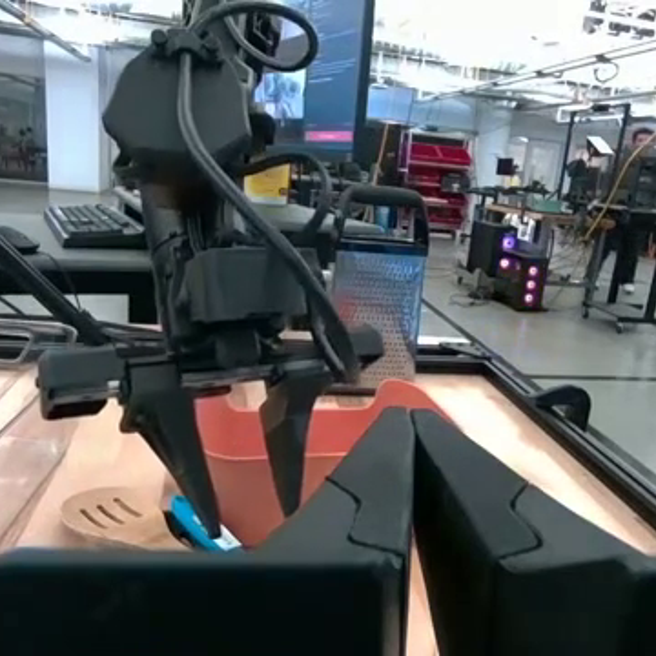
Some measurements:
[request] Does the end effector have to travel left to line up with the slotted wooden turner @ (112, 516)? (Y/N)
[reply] Y
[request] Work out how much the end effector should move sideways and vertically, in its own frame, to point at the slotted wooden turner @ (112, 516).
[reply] left 7.4 in and down 8.8 in
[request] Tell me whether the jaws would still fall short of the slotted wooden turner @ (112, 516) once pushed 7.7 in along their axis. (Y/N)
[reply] Y
